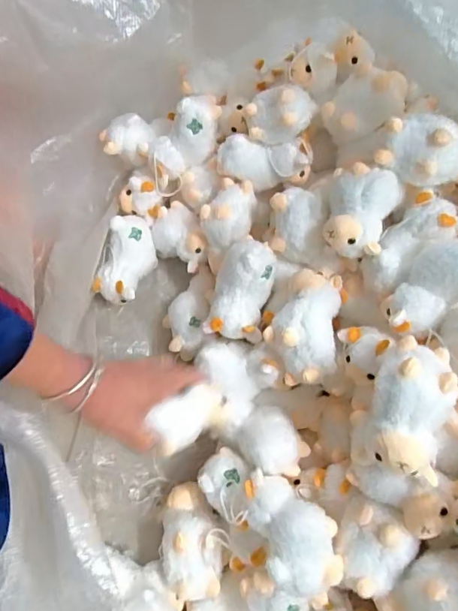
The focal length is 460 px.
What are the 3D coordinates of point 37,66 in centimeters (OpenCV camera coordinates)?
(-17.3, -21.6, 41.7)

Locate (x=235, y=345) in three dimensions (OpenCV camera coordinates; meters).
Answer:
(0.008, 0.050, 0.568)

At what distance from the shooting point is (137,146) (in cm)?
63.5

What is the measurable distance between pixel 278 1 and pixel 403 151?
0.661 ft

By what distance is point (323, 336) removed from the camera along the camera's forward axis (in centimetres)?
49.3

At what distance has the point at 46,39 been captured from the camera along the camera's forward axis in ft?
1.301

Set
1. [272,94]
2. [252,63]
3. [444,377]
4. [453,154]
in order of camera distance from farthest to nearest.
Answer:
[252,63]
[272,94]
[453,154]
[444,377]

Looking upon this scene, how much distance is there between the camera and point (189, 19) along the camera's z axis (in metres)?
0.472

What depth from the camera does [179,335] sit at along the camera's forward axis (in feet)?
1.987

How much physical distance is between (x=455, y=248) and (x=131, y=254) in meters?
0.399

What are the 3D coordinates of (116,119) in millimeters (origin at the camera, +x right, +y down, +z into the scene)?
(-153, -251, 624)

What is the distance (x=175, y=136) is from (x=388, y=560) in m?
0.538

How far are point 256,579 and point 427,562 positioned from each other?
0.550 feet

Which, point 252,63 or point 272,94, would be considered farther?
point 252,63

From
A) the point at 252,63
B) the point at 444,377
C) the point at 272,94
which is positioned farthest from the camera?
the point at 252,63

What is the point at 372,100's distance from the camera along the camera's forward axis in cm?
53.6

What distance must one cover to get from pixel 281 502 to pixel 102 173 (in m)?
0.541

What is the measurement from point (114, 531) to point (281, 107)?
558mm

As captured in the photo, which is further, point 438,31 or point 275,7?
point 275,7

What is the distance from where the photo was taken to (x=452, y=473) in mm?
417

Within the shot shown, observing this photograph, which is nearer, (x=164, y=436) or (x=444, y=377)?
(x=444, y=377)

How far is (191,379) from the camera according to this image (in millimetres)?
528

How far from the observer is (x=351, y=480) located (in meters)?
0.454
